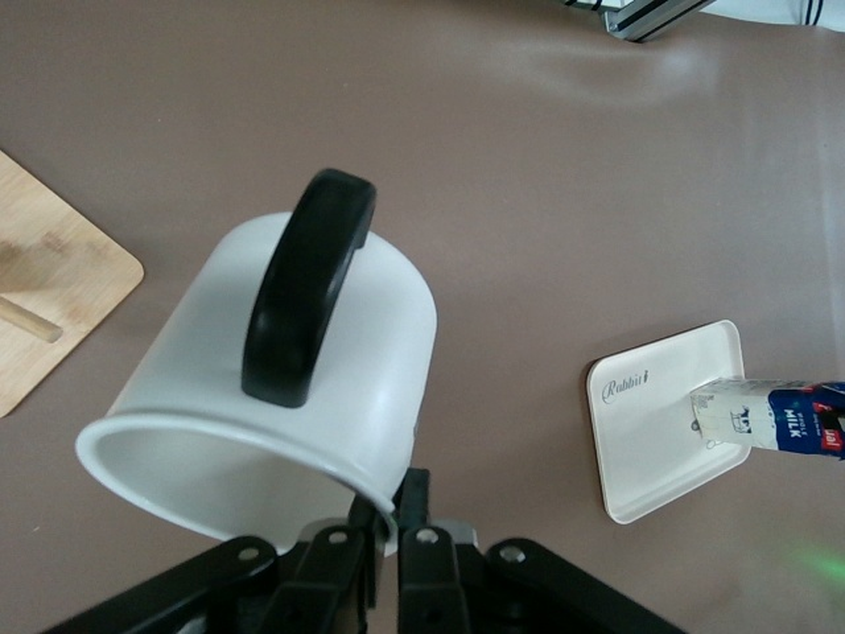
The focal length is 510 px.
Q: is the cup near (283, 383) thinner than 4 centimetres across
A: No
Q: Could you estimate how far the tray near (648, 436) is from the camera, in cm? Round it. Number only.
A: 69
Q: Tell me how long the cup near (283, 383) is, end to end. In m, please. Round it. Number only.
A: 0.12
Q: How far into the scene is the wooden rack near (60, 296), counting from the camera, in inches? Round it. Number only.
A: 16
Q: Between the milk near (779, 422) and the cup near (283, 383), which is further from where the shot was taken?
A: milk
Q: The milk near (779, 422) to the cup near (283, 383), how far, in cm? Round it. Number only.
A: 70
